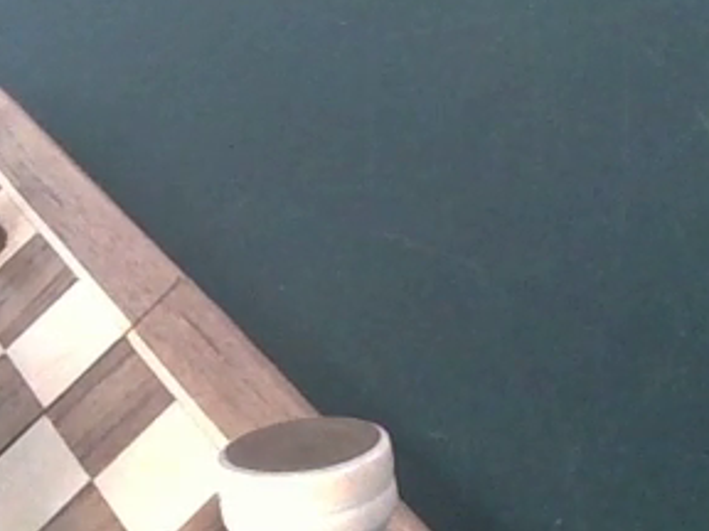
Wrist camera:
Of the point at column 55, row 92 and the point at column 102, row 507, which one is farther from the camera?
point at column 55, row 92
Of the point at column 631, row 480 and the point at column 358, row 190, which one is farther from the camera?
point at column 358, row 190
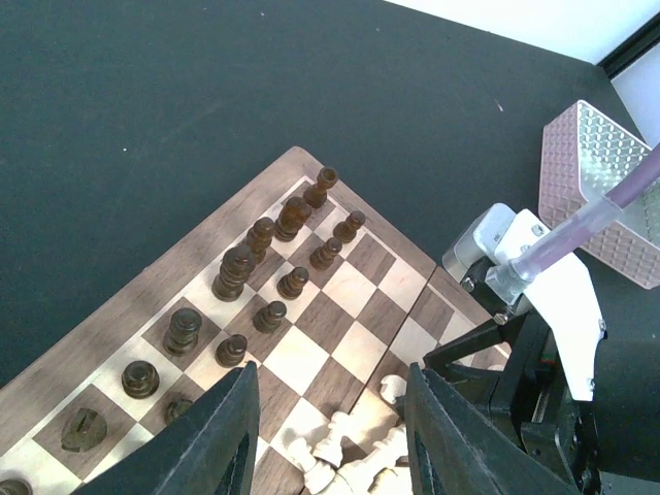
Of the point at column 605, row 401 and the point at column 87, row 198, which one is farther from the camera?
point at column 87, row 198
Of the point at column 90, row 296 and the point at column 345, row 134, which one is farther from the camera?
point at column 345, row 134
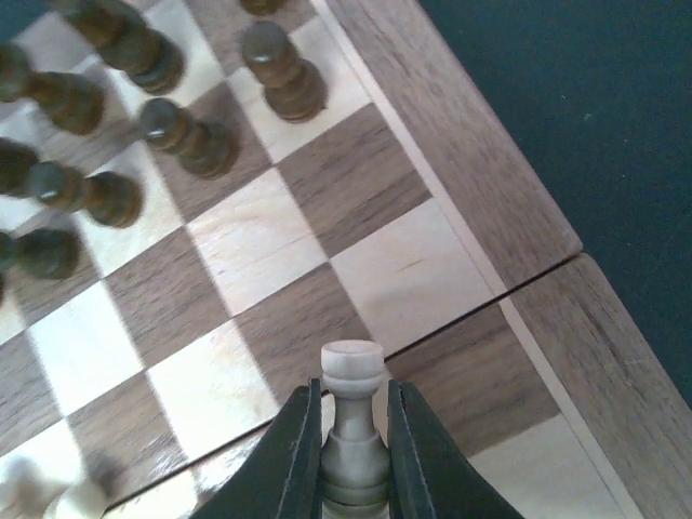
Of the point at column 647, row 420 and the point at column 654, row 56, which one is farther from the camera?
point at column 654, row 56
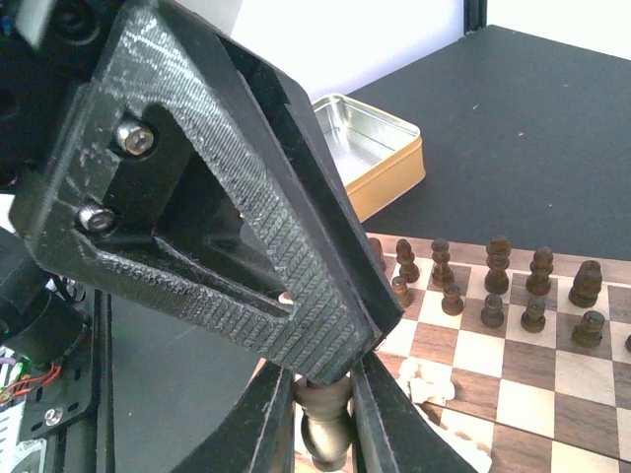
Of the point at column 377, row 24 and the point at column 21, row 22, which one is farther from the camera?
point at column 377, row 24
